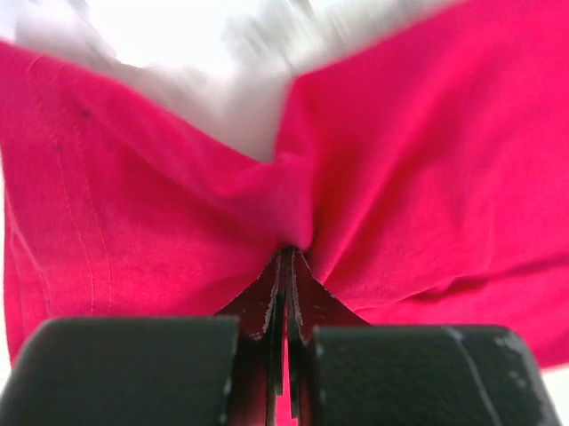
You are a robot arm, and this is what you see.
the spot at pixel <527, 95> z distance from camera (cm) = 12.8
straight-line distance the spot at pixel <424, 186> to the spot at pixel <428, 404> (cm) = 12.0
closer to camera (the spot at pixel <102, 295> vs the spot at pixel <98, 132>) = spot at pixel <98, 132>
the spot at pixel <548, 127> depth (cm) = 13.5
